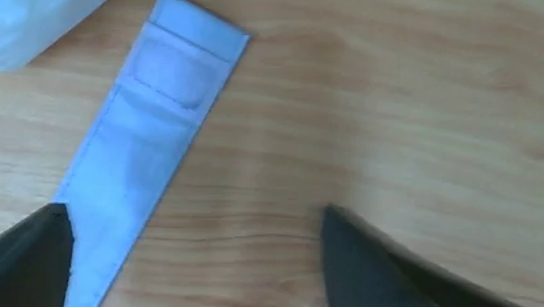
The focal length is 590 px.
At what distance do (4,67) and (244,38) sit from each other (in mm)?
71

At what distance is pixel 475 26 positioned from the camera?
18.7 centimetres

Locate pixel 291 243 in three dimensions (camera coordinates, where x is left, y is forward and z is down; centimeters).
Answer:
(-0.6, 18.9, 2.9)

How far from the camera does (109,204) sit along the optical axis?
0.183 meters

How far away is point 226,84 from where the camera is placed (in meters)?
0.182

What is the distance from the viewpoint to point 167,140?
0.182 metres

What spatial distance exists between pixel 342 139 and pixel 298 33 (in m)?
0.036

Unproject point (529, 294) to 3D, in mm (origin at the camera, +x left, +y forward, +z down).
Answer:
(-81, 197, 45)

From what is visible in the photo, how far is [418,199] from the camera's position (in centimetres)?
19.1

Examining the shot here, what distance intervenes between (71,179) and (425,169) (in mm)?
112

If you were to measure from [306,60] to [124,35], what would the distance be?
2.25 inches

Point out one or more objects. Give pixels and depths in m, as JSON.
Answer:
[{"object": "strap", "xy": [147, 128], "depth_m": 0.181}]

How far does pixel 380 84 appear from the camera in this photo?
186 mm

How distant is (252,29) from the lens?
0.595 ft

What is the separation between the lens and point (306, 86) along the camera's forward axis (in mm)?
184
